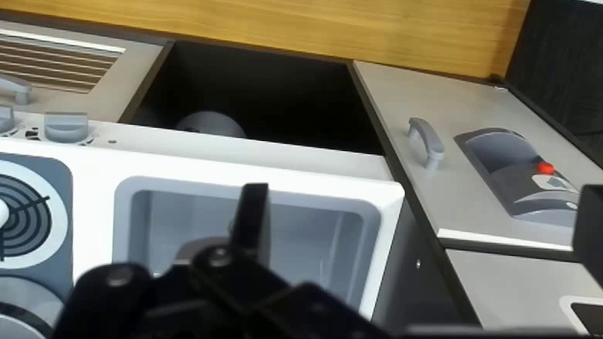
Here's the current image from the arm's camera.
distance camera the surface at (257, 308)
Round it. It's about 4 inches away.
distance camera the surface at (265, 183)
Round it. It's about 6 inches away.
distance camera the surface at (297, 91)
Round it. It's about 38 inches away.
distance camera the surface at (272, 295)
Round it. It's about 4 inches away.
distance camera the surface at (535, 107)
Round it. It's about 35 inches away.
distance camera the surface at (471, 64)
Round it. It's about 41 inches away.
